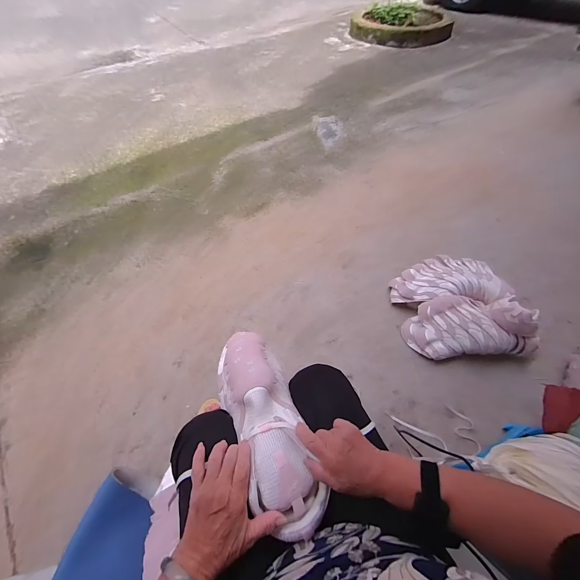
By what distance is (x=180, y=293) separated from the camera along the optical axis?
3.753 ft

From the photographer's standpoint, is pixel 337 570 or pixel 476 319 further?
pixel 476 319

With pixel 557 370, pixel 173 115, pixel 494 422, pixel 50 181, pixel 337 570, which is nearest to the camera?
pixel 337 570

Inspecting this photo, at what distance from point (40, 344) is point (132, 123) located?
190.8 cm

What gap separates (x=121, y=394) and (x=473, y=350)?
45.73 inches

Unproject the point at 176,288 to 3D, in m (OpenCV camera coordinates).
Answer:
(-0.473, -0.006, 1.161)

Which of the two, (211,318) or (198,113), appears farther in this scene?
(198,113)

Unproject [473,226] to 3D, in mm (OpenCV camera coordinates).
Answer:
(877, -302, 1332)

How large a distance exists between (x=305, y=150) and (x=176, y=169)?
2.763 feet

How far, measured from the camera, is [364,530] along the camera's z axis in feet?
1.21

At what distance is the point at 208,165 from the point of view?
5.867 feet

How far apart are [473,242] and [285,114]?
1659 millimetres

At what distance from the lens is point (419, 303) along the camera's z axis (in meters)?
1.02

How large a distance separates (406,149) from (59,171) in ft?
7.20

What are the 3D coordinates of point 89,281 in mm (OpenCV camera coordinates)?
(-875, -37, 1217)

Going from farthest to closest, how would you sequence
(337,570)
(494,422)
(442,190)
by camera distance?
1. (442,190)
2. (494,422)
3. (337,570)

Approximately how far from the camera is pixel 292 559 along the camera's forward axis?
0.36 metres

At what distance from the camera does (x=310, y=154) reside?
1827mm

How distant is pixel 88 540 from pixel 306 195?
61.40 inches

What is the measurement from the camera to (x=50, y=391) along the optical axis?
916mm

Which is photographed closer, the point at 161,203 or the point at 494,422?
the point at 494,422

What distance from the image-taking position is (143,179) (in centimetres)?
167.5

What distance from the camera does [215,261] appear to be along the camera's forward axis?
1253 mm
